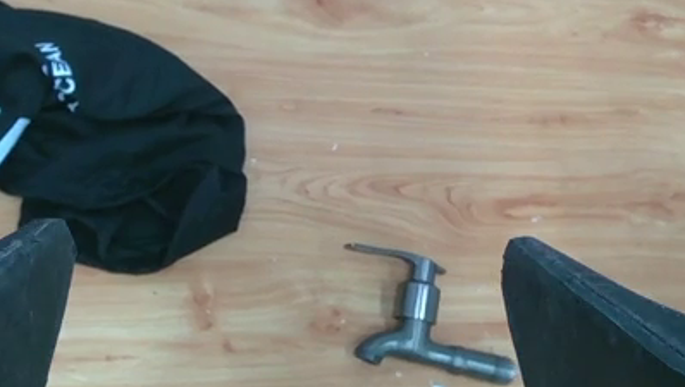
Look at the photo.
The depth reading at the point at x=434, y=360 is 0.506 m.
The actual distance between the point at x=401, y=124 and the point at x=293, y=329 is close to 0.189 m.
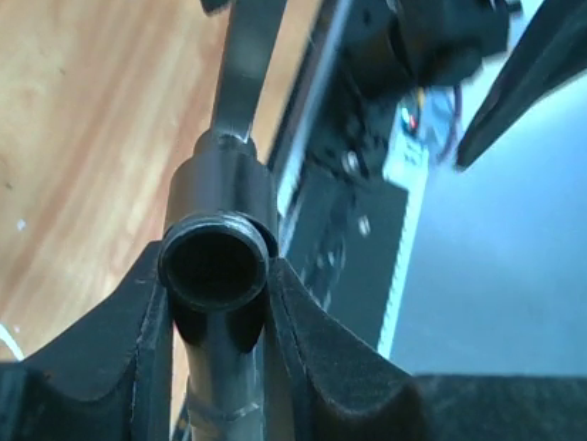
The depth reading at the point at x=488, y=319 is 0.552 m.
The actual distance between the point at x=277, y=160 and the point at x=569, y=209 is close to 0.344 m.
